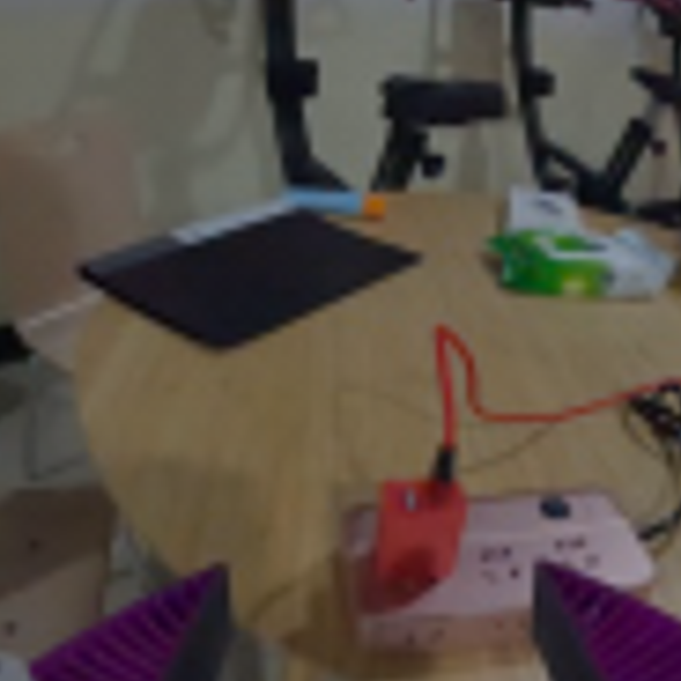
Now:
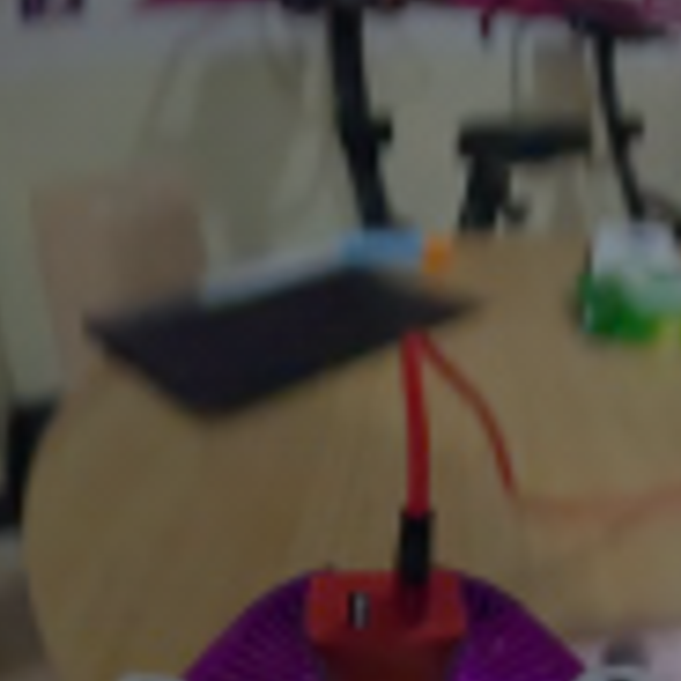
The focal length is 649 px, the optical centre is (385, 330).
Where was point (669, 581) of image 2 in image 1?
[577, 468]
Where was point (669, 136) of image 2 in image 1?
[577, 93]
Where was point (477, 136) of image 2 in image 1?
[403, 97]
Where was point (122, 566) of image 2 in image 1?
[180, 466]
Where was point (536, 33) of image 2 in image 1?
out of view
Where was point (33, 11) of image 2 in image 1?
out of view
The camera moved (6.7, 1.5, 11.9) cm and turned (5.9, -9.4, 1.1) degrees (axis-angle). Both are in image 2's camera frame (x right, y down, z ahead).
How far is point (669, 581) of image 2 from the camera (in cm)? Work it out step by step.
Same point in image 1: (577, 468)
Lens distortion: too large to triangulate
Depth by eye: about 27.6 cm
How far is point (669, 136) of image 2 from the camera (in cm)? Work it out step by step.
Same point in image 1: (577, 93)
Lens distortion: too large to triangulate
Depth by eye: about 283.2 cm
